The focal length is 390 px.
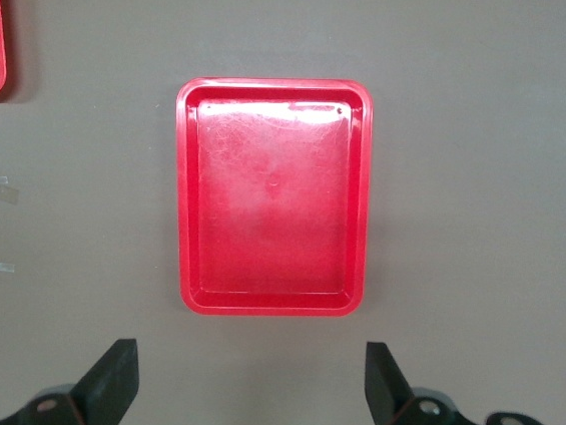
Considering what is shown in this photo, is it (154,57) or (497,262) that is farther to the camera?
(497,262)

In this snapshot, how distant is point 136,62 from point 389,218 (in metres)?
0.421

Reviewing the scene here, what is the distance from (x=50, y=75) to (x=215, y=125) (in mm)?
241

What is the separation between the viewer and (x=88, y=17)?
20.52 inches

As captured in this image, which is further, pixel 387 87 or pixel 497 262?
pixel 497 262

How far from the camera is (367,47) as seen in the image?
532mm

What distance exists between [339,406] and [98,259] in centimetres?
43.9

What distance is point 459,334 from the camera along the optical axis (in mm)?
601

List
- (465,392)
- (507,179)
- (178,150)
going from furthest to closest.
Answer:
1. (465,392)
2. (507,179)
3. (178,150)

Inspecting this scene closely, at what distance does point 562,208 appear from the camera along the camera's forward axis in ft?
1.872

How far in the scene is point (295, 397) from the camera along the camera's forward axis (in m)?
0.616

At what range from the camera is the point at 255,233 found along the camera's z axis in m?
0.570

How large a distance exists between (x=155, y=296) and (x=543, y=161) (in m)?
0.606

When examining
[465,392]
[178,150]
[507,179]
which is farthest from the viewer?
[465,392]

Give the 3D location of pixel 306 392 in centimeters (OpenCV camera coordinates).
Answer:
(3.6, 28.5, 61.5)

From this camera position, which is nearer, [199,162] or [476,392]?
[199,162]

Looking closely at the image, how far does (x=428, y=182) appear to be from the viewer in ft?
1.847

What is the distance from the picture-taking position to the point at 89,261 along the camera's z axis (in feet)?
1.894

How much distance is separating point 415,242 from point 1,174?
0.614 metres

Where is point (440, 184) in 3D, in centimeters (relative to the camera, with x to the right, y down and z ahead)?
(22.9, -4.0, 56.4)

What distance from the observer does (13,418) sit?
0.339 feet

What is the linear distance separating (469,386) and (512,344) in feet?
0.311

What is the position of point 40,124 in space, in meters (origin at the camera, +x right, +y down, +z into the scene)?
(-0.345, -0.125, 0.544)
